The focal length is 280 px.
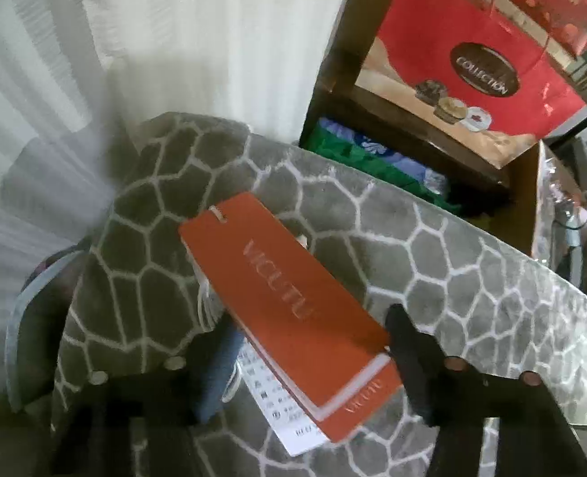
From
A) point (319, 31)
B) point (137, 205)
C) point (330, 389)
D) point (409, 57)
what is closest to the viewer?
point (330, 389)

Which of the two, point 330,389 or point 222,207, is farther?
point 222,207

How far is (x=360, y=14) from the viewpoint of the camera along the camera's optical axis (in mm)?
351

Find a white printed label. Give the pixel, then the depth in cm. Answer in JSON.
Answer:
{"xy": [272, 394], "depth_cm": 11.9}

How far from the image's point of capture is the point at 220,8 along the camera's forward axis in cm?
14.1

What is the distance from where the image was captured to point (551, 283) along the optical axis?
157mm

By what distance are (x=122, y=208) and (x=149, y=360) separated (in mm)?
82

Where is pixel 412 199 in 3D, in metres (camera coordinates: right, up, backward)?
(0.071, 0.024, -0.156)

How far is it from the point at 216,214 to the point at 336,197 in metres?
0.064

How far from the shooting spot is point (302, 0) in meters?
0.180

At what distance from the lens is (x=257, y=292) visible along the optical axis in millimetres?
110

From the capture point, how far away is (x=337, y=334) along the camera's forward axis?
0.097 metres

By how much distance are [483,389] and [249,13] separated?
0.266 meters

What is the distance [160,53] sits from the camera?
11.8 cm

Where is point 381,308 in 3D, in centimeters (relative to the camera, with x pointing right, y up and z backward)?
(4.6, -3.7, -13.7)

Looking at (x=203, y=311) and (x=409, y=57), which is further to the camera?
(x=409, y=57)

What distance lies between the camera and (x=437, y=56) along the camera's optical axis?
0.293 metres

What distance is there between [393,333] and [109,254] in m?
0.142
